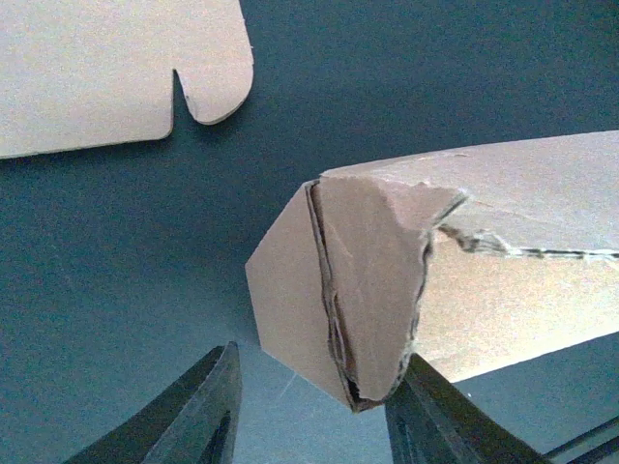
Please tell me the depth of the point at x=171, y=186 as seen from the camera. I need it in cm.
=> Its depth is about 26.6 cm.
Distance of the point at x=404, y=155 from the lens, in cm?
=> It's roughly 31.9 cm from the lens.
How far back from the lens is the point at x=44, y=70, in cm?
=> That's 25.4 cm.
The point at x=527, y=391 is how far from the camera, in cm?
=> 30.6 cm.
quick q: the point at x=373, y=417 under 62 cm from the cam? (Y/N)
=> Y
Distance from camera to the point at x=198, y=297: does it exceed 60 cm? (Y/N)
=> N
